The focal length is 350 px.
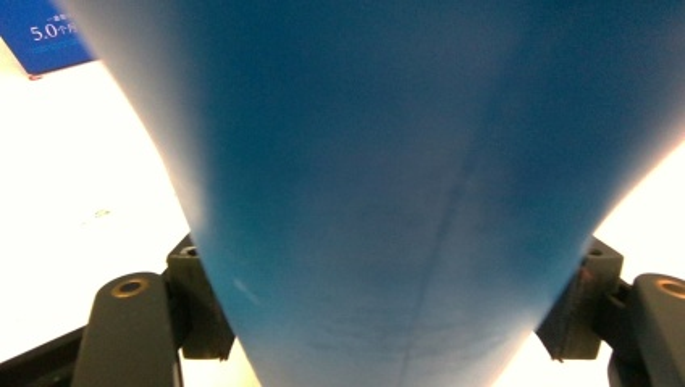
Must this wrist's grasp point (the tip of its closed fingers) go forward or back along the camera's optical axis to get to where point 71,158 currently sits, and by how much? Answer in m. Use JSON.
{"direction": "forward", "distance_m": 0.112}

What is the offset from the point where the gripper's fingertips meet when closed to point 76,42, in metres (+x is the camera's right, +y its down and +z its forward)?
(-0.233, -0.134, 0.182)

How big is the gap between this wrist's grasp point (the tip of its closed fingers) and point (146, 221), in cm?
14.0

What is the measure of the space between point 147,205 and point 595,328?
0.207 meters

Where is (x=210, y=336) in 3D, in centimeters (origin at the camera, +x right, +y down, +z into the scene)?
(-2.9, 3.2, 7.8)

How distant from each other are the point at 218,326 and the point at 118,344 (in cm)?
2.7

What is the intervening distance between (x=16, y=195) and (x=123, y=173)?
58 mm

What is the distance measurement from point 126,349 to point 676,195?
0.270 metres

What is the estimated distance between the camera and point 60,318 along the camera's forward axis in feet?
0.508

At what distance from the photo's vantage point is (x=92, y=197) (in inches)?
7.97

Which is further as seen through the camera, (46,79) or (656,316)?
(46,79)

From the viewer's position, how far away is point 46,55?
28.8 cm

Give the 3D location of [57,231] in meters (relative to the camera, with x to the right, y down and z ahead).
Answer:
(-0.152, 0.021, 0.186)

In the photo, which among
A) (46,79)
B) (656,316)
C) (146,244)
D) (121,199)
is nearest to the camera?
(656,316)

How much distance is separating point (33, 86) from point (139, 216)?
0.193m

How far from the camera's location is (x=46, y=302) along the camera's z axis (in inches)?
6.30

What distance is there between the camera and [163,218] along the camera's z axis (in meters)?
0.192

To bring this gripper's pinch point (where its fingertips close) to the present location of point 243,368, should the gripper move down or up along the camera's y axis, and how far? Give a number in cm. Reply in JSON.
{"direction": "down", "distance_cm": 5.8}

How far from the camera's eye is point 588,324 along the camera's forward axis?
0.249 ft

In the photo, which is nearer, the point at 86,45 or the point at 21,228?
the point at 21,228

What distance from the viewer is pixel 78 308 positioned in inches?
6.21

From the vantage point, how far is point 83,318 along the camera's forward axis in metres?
0.155

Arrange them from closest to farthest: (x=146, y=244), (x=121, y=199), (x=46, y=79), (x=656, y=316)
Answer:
(x=656, y=316), (x=146, y=244), (x=121, y=199), (x=46, y=79)

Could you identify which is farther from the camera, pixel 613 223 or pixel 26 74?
pixel 26 74

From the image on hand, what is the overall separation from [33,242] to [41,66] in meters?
0.193

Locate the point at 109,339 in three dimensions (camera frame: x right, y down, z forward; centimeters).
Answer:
(-3.6, 2.2, 5.3)

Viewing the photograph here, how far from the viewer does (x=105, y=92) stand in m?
0.276
